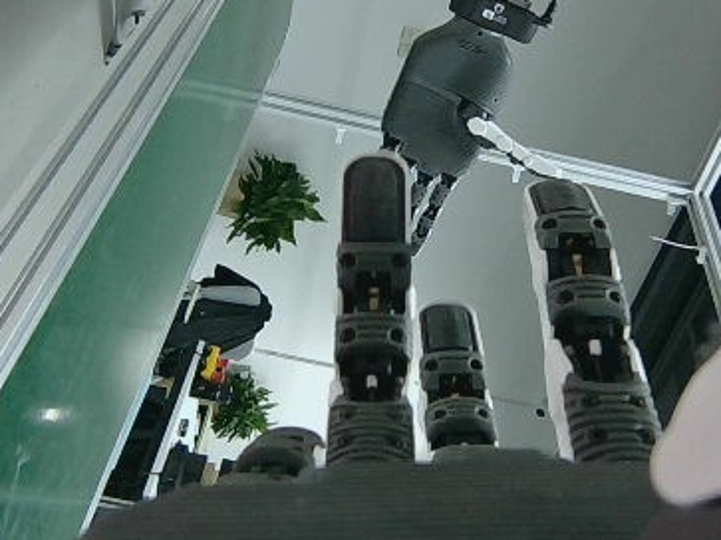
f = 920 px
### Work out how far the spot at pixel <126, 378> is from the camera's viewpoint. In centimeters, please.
About 74.8 centimeters.

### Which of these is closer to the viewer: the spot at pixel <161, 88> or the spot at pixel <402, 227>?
The spot at pixel <402, 227> is nearer the lens.

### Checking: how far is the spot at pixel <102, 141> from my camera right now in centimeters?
Approximately 58.6 centimeters.

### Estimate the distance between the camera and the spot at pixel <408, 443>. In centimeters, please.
19.4 centimeters, roughly.

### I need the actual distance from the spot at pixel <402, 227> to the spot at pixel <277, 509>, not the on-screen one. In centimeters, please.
Best guess: 13.2 centimeters.

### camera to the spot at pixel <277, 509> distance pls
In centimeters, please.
Close to 8.8 centimeters.

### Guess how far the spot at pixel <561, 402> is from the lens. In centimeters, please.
About 17.8 centimeters from the camera.

